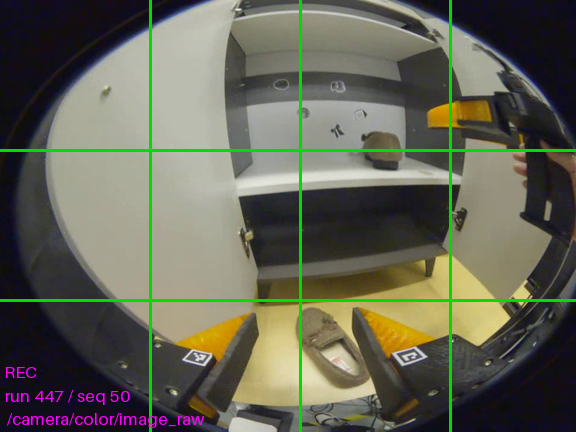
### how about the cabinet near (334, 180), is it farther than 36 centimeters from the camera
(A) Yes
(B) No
B

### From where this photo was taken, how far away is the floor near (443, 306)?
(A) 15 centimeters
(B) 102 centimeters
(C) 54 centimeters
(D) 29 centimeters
D

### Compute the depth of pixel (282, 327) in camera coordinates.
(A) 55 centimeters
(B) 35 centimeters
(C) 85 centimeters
B

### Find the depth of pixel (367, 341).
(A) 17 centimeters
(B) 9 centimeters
B

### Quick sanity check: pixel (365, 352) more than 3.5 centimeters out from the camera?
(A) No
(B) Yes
B

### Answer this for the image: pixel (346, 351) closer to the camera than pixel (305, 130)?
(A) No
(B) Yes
B

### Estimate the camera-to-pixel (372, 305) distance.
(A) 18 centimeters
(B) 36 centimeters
B

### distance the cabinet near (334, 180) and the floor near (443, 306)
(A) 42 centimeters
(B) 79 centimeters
A

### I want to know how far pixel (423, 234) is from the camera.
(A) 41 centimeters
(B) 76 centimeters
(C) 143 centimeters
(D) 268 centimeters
A

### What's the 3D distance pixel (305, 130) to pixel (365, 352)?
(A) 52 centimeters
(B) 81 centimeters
A

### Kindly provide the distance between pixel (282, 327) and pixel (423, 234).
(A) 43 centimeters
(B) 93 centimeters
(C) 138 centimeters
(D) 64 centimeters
A

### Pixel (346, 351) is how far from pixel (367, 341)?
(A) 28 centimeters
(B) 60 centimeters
A

